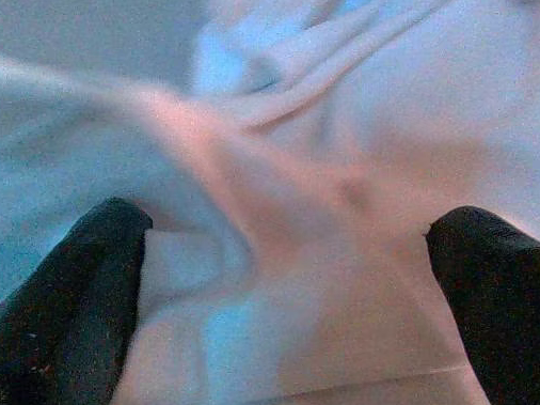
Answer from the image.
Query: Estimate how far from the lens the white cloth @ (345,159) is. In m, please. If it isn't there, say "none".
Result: 0.103 metres
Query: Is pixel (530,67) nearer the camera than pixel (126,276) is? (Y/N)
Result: N
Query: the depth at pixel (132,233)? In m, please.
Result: 0.079 metres
